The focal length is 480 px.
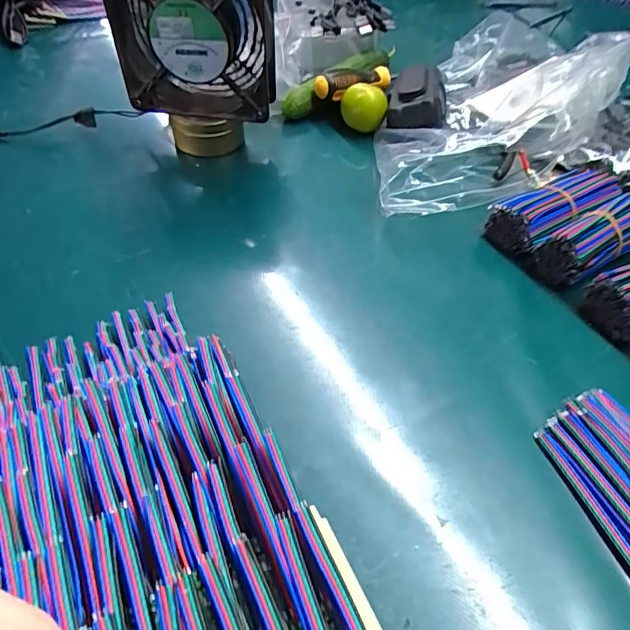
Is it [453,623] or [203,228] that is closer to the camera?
[453,623]

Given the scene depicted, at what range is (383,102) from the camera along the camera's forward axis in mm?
451

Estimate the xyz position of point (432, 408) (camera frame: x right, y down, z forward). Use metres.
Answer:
(0.069, 0.054, 0.279)

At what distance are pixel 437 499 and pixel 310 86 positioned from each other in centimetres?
38.6

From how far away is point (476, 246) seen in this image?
37.6 centimetres

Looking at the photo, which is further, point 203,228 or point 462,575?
point 203,228

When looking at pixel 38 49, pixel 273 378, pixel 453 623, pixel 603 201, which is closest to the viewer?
pixel 453 623

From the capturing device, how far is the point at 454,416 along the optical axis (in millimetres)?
277

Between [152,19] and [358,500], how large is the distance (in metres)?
0.360

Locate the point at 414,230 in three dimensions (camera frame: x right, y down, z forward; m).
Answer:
(0.079, -0.066, 0.379)

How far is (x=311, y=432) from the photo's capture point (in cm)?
26.5

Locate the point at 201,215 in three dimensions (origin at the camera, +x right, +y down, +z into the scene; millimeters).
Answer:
(-89, -78, 381)

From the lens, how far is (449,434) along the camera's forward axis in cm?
26.9

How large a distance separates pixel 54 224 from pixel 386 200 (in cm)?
26.1

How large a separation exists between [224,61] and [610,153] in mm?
329

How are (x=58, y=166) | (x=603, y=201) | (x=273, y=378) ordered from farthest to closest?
(x=58, y=166)
(x=603, y=201)
(x=273, y=378)

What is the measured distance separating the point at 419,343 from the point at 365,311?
0.043 meters

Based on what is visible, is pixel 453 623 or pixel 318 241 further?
pixel 318 241

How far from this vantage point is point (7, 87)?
21.60 inches

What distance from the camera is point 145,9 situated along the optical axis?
36.8cm

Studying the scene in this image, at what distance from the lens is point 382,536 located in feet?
0.765

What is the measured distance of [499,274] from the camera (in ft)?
1.171

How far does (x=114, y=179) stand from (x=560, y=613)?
16.39 inches
